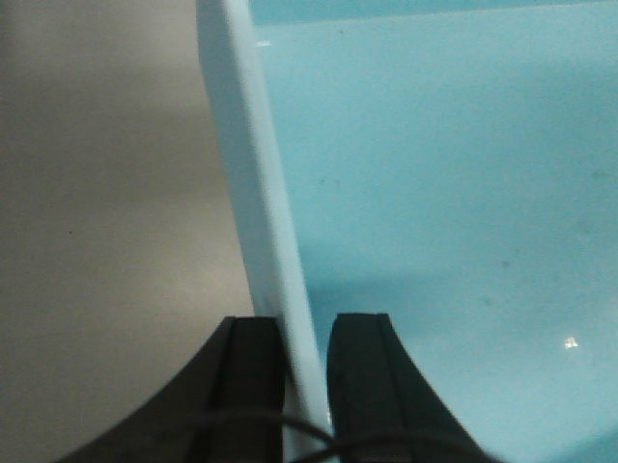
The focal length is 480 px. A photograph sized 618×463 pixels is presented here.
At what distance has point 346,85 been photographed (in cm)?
18.1

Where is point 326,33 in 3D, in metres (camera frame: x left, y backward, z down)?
(-0.012, -0.178, -0.066)

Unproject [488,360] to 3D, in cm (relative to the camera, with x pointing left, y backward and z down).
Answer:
(-7.5, -18.7, 5.8)

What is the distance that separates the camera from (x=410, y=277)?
181 mm

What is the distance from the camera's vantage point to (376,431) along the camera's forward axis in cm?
7.0

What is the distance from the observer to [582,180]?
8.60 inches

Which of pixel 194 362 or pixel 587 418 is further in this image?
pixel 587 418

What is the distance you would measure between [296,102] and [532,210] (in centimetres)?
11.4

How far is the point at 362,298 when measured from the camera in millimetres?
174

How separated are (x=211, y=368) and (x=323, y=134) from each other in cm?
10.9

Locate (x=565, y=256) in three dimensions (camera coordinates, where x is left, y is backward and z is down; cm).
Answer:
(-11.8, -21.0, 1.9)

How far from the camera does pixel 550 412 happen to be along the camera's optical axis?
0.194 meters

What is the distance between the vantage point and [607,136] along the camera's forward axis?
224 mm

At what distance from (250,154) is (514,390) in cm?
15.2

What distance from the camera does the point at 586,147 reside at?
22.1 centimetres

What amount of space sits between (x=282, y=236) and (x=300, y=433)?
0.120 ft

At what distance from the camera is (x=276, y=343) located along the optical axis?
0.100 m

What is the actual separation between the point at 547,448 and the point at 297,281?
16.3 centimetres

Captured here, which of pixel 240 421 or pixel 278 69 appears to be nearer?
pixel 240 421

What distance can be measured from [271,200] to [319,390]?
0.122 feet
